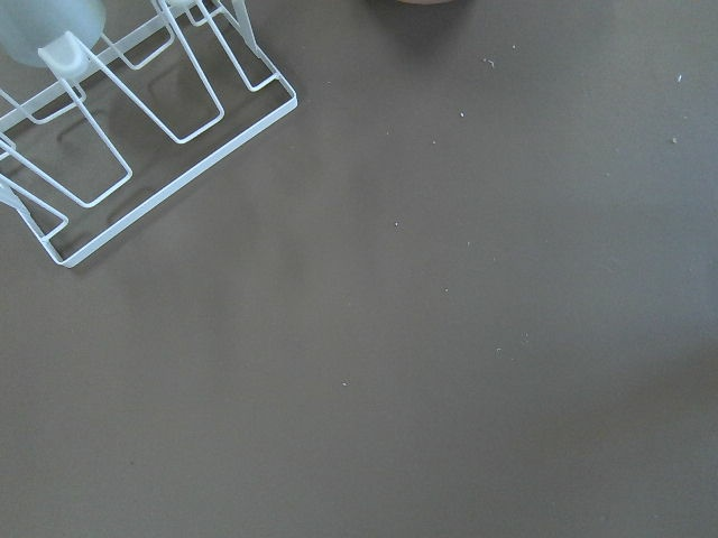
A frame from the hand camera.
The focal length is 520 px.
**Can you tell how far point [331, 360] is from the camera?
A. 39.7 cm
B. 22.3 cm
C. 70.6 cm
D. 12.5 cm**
A

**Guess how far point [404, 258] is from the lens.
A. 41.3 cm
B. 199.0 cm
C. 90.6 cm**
A

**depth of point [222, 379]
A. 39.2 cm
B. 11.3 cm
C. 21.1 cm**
A

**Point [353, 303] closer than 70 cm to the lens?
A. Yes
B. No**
A

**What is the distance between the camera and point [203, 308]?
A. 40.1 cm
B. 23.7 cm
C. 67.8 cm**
A

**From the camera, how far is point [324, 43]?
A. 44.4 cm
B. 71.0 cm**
A

